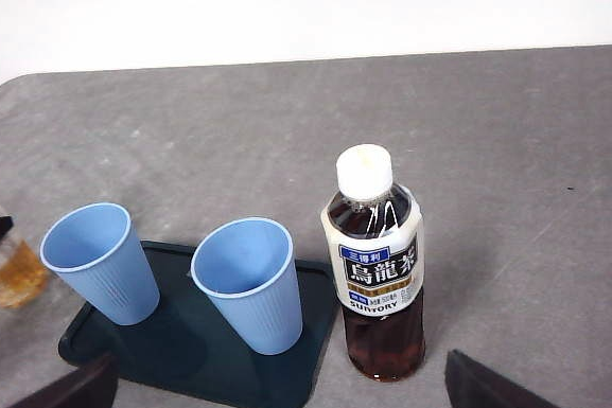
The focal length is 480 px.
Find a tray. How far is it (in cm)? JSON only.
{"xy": [198, 371], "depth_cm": 43.4}
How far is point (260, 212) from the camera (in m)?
0.56
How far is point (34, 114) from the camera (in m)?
0.83
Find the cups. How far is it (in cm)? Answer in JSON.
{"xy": [101, 261], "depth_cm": 40.6}
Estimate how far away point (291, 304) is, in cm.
39.2
